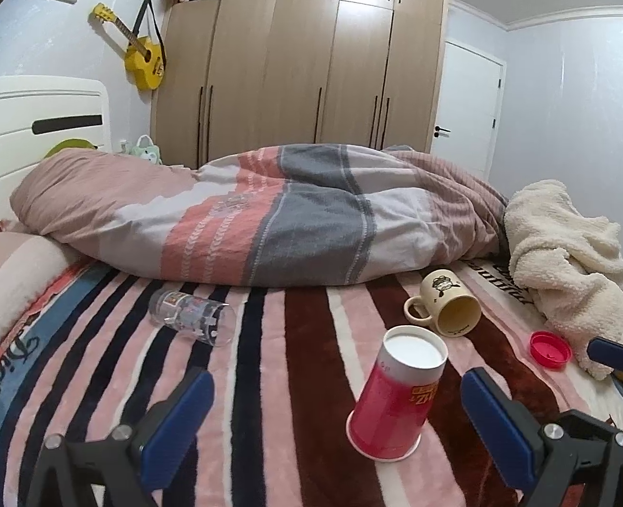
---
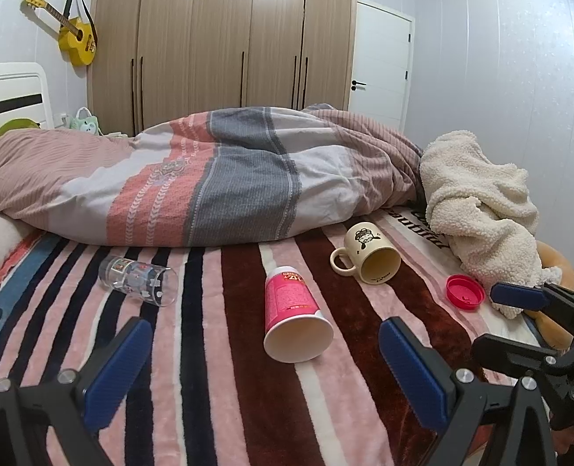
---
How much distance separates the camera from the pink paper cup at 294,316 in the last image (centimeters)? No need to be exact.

28 cm

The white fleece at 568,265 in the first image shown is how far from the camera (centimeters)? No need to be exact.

38 cm

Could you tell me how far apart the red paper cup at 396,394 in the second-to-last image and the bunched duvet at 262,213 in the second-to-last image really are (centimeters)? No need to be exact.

42 cm

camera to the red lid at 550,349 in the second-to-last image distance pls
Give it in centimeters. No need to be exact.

36 cm

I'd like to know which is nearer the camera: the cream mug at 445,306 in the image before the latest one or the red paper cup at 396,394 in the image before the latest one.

the red paper cup

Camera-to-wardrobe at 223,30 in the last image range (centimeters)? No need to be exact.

155 cm

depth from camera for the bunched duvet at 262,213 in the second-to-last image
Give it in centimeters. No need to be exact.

55 cm

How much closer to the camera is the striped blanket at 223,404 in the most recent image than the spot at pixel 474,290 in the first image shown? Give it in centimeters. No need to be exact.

31 cm

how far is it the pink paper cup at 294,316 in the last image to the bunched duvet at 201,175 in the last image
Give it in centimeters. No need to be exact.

38 cm

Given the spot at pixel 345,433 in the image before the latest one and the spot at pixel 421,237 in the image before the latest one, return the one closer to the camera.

the spot at pixel 345,433 in the image before the latest one

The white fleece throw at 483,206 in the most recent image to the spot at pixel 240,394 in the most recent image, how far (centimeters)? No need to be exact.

60 cm

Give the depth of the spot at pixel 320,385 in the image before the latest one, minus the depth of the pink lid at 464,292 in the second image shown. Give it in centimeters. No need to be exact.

-11 cm

